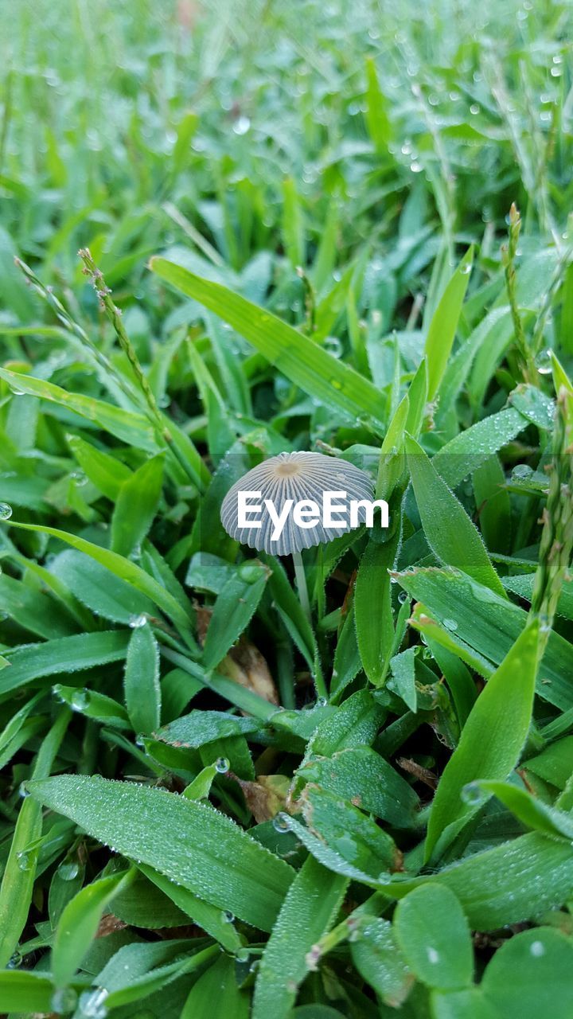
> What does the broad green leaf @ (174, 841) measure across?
10 mm.
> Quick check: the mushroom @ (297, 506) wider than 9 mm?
Yes.
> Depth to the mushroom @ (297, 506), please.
138 mm.
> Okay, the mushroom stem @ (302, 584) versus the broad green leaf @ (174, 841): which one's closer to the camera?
The broad green leaf.
